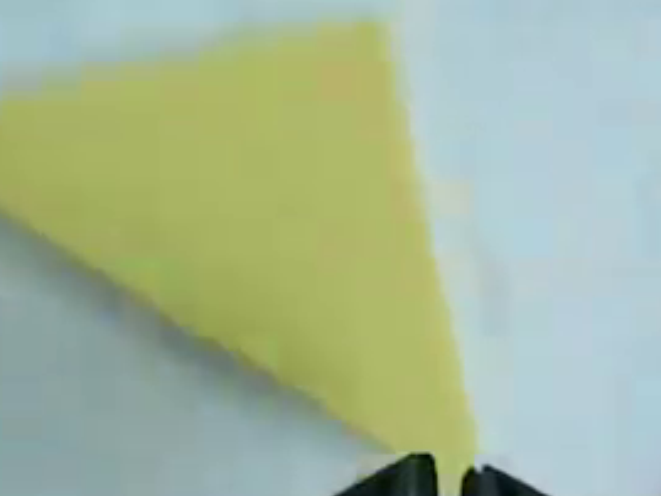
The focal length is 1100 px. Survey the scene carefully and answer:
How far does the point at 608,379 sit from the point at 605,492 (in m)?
0.017

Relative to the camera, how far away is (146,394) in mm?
161

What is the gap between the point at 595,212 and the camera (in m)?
0.156

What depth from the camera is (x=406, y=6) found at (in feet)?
0.507

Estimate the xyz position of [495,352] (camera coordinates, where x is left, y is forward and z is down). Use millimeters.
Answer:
(-24, 158, 15)

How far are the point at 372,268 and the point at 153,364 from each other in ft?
0.112

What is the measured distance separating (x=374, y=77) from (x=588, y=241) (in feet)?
0.124

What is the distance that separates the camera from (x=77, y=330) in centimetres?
16.0

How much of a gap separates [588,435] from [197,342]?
0.058 meters

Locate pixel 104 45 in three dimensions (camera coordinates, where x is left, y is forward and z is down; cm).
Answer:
(2.9, 15.7, -2.7)

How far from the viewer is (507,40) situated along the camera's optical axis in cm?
15.4

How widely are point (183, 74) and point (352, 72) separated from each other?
0.022 meters

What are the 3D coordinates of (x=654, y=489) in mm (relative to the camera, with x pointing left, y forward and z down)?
(-48, 159, 36)

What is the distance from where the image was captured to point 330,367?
0.507ft

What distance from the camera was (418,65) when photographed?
155 millimetres

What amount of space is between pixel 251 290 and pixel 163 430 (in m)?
0.025

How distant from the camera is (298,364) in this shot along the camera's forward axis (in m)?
0.155

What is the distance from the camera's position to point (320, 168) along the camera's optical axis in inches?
5.99
